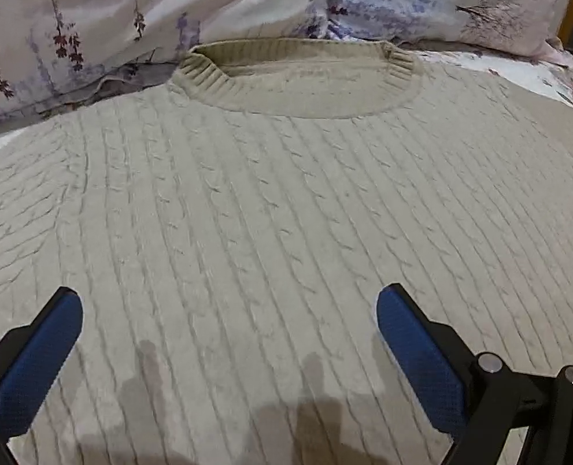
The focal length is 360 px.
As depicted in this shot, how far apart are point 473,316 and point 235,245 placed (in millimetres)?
137

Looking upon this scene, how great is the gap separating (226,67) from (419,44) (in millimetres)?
245

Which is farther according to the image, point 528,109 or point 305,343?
point 528,109

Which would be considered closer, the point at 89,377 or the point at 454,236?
the point at 89,377

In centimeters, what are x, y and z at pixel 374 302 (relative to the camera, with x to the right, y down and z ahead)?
(4.5, 3.6, 17.4)

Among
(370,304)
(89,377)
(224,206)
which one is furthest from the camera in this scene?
(224,206)

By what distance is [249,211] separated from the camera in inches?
7.80

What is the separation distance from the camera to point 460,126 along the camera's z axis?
0.870 ft

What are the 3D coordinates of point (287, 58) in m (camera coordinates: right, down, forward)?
(0.004, -0.148, 0.280)

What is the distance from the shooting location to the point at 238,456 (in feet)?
0.417

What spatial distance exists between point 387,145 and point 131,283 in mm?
189

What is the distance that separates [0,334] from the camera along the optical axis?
0.424 feet

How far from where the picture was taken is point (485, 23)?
13.14 inches

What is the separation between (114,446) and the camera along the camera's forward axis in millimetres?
120

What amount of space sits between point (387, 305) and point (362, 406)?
65mm

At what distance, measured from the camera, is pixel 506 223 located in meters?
0.212

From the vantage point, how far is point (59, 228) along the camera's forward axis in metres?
0.176

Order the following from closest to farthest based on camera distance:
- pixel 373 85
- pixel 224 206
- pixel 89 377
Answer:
pixel 89 377 → pixel 224 206 → pixel 373 85

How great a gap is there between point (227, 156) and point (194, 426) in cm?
15.9

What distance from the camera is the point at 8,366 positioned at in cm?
5.9

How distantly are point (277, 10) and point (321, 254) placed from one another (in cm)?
19.6

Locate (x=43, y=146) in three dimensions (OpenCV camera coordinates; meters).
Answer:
(-0.172, -0.059, 0.205)

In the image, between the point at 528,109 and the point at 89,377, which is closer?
the point at 89,377
